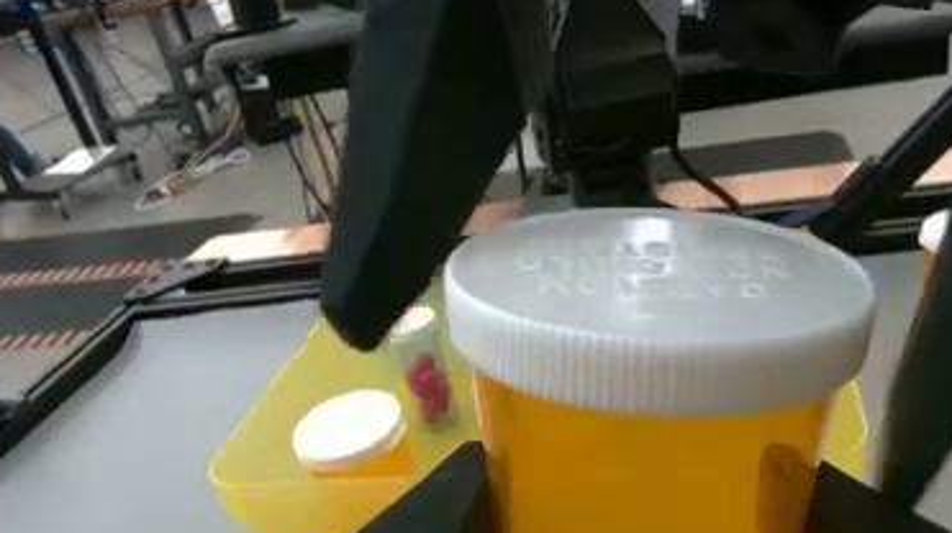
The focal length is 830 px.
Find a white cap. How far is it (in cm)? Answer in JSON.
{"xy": [624, 311], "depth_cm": 7.5}
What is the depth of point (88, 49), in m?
4.010
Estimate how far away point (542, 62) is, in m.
0.139
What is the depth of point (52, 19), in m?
3.649
